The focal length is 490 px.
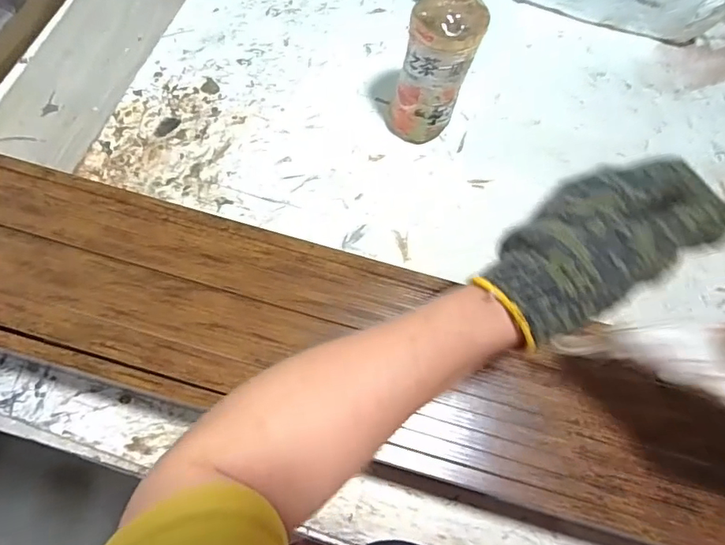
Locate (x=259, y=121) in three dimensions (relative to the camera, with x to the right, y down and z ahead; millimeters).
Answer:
(-124, -183, 575)

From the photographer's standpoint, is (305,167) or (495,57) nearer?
(305,167)

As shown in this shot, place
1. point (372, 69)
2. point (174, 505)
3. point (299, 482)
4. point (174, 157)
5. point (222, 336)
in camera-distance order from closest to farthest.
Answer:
point (174, 505), point (299, 482), point (222, 336), point (174, 157), point (372, 69)

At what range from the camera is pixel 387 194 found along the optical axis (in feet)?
1.81

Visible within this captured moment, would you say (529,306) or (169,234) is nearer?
(529,306)

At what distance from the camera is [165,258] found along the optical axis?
0.41 meters

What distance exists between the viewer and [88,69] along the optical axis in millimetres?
581

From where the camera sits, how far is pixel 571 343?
1.165 ft

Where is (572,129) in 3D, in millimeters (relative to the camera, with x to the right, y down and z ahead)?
(259, -179, 616)

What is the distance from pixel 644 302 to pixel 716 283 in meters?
0.08

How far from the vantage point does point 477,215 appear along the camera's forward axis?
548mm

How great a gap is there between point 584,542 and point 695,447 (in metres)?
0.13

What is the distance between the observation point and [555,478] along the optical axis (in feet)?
1.23

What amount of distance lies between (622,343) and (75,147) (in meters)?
0.57

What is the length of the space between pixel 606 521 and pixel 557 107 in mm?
471

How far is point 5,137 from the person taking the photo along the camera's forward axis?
536 millimetres

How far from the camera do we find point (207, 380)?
0.37 meters

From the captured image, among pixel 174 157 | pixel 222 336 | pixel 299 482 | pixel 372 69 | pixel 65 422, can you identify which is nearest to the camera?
pixel 299 482

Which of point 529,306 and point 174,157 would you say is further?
point 174,157

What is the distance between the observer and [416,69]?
0.48 metres

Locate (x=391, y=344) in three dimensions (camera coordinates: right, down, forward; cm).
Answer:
(1.5, 3.8, 26.8)

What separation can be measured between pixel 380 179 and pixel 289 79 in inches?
7.25

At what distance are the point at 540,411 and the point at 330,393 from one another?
0.676 ft
